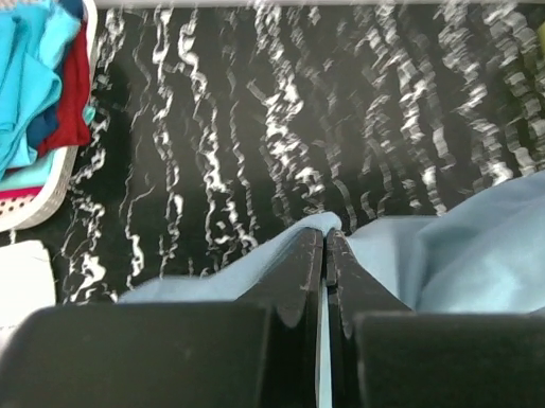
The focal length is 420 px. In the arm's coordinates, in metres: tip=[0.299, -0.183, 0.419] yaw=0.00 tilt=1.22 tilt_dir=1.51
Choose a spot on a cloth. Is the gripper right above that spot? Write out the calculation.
Cloth: at (72, 132)
Where the gripper would land: (270, 307)
Error right in the image ≈ -0.235 m
Error up in the image ≈ 0.172 m
Image right, in the arm's axes = (cos(yaw), sin(yaw)) = (cos(0.00), sin(0.00)) = (1.000, 0.000)
Image up, in the arm's axes = (-sin(yaw), cos(yaw)) = (0.000, 1.000)
Move = error right × image right + error up × image up = -0.235 × (1.000, 0.000) + 0.172 × (0.000, 1.000) = (-0.235, 0.172) m
Goal = tip + move = (0.299, -0.183) + (-0.235, 0.172) = (0.064, -0.011) m
Distance to move = √((-0.235)² + 0.172²) = 0.291 m
Lined up (within 0.02 m)? 0.291 ≥ 0.02, so no
